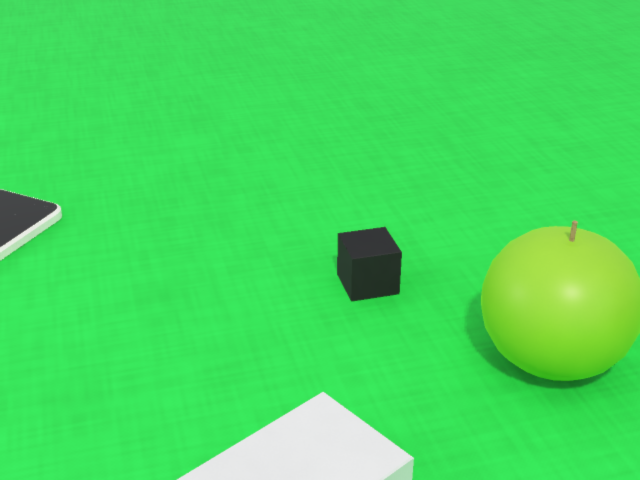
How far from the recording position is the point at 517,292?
0.417 meters

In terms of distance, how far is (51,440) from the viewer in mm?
411

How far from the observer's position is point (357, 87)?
0.789m

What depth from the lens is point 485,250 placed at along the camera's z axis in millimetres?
555

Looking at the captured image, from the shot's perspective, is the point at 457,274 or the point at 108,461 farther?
the point at 457,274

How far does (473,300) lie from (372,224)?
101mm

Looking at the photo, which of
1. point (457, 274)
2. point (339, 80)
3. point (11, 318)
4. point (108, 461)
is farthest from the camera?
point (339, 80)

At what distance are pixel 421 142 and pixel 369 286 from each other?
0.219 meters

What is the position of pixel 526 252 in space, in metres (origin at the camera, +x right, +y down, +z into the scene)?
(0.099, 0.006, 0.425)

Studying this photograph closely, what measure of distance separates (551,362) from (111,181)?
350 mm

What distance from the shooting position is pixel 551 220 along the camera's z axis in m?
0.587

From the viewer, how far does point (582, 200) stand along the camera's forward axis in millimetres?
611

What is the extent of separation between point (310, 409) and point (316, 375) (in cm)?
5.6

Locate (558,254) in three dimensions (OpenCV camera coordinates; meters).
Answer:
(0.112, 0.007, 0.417)

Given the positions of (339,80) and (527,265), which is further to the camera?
(339,80)

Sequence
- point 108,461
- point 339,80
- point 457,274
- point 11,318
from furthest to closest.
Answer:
1. point 339,80
2. point 457,274
3. point 11,318
4. point 108,461

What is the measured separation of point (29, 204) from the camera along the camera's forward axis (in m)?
0.587

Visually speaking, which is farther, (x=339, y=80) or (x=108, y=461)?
(x=339, y=80)

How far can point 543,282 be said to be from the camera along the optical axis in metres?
0.411

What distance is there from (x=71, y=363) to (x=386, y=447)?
179 mm

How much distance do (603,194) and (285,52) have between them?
37.2 centimetres

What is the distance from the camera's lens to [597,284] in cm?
40.8

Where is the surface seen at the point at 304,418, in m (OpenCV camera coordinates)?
(-0.007, 0.078, 0.391)
